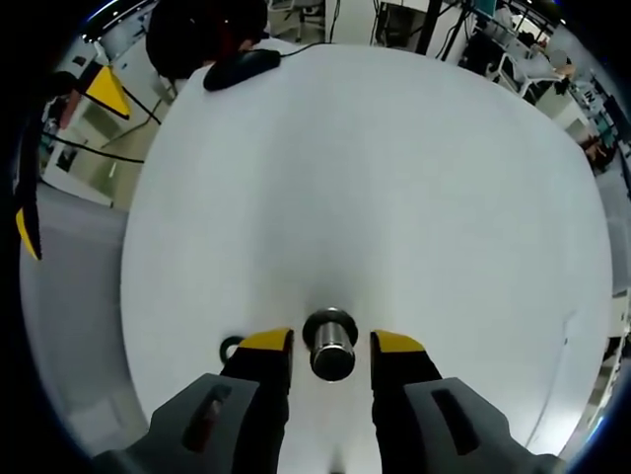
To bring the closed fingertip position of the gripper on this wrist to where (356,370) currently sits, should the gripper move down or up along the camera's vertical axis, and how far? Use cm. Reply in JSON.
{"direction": "down", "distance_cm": 3.1}

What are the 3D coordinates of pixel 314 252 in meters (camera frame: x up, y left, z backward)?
(-0.008, 0.006, -0.149)

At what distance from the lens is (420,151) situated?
16.8 centimetres

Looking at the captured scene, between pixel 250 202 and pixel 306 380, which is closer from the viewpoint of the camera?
pixel 306 380

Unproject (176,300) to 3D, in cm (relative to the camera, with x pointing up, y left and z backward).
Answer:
(-5.0, 12.4, -14.2)

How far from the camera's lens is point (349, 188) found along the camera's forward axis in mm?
160

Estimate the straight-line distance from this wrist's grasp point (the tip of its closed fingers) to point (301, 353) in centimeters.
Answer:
2.7

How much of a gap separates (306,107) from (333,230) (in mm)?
135

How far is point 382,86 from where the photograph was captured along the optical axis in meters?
0.19

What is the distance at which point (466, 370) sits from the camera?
0.12 metres

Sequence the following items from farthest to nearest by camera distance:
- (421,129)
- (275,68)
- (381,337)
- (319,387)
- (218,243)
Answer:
(275,68) → (421,129) → (218,243) → (319,387) → (381,337)

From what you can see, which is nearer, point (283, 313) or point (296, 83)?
point (283, 313)

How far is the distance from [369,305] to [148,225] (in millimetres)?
220

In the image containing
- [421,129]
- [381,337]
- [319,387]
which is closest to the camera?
[381,337]

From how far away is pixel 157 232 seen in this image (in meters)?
0.16

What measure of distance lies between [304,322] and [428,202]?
0.14 metres

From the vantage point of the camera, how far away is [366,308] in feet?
0.46

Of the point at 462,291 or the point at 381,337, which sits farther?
the point at 462,291

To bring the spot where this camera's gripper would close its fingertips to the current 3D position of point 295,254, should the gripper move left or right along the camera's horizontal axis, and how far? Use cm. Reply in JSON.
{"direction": "left", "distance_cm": 2.4}

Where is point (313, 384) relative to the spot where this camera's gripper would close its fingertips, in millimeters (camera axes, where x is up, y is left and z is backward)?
(-43, 11, -2)

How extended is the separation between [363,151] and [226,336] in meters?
0.19

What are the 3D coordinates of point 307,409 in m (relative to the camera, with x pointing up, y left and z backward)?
(-0.128, 0.012, -0.122)

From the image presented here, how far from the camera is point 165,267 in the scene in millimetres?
149

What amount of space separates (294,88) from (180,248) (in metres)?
0.20

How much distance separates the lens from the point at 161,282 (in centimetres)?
14.6

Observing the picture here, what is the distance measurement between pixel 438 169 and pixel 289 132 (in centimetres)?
14.2

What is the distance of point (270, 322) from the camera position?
13.9 centimetres
